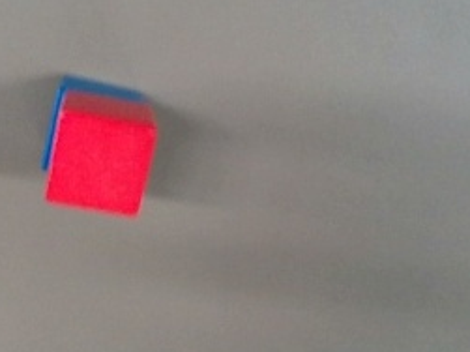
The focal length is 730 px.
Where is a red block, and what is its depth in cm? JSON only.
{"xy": [103, 139], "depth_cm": 36.0}
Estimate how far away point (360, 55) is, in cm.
44.1
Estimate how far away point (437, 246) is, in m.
0.49
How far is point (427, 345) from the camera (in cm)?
51.5
